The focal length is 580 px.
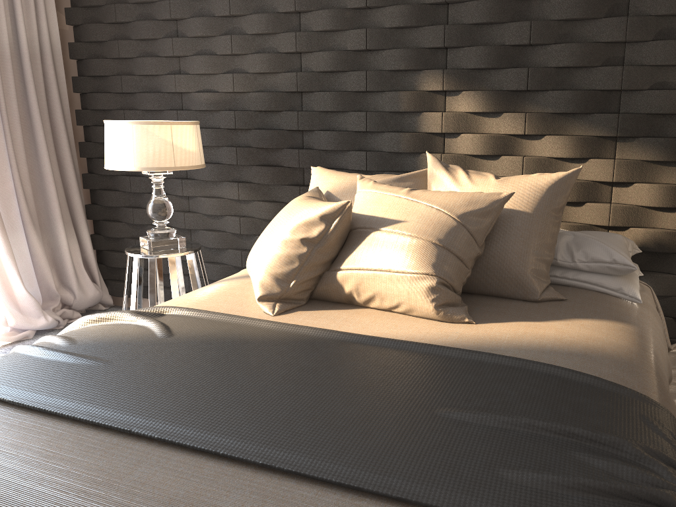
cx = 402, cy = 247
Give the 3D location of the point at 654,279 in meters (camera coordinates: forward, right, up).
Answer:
(2.60, 1.13, -0.14)

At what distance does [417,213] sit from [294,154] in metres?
1.38

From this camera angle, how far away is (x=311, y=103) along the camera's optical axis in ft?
10.1

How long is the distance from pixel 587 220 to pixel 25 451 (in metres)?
2.27

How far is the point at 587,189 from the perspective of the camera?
2645 millimetres

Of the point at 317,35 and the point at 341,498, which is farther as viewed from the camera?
the point at 317,35

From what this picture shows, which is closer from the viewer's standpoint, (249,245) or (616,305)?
(616,305)

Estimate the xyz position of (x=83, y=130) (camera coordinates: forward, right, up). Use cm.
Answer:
(375, -206, 76)

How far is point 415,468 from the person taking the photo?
108 centimetres

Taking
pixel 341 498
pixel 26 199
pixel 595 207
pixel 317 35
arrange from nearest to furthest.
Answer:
pixel 341 498 → pixel 595 207 → pixel 317 35 → pixel 26 199

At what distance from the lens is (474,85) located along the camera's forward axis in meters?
2.75

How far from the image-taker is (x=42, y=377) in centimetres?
144

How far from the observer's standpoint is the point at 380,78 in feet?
9.48

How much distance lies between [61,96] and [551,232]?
10.4 ft

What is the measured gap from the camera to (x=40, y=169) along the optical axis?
344cm

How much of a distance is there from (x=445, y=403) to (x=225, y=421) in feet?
1.57

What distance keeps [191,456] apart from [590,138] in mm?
2118

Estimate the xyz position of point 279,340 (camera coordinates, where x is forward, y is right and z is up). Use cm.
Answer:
(165, -35, -26)

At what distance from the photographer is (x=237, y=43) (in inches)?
123

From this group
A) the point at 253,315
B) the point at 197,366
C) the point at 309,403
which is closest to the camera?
the point at 309,403

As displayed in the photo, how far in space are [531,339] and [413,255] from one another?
1.50 ft

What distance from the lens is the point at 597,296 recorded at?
2.19m

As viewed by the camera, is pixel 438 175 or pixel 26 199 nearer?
pixel 438 175
